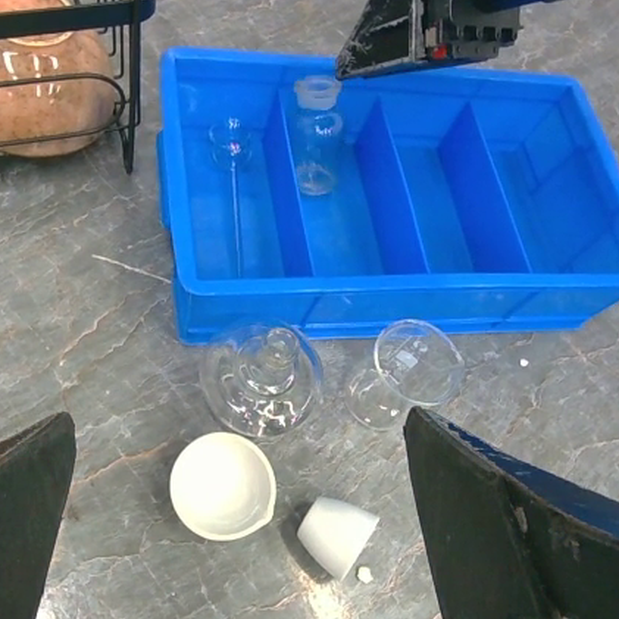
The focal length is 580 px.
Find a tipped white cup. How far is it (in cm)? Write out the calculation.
Position in the image: (335, 532)
Endpoints: (303, 518), (362, 550)
Span in the image = √((362 − 303)² + (550 − 518)²) = 67 px
Physical span ≈ 3.9 cm
Depth = focal length × physical span / span in the image = 580 × 3.9 / 67 = 33.8 cm
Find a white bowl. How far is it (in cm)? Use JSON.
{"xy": [222, 485], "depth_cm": 35.6}
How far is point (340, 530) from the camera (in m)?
0.338
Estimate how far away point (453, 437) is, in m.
0.119
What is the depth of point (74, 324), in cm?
39.9
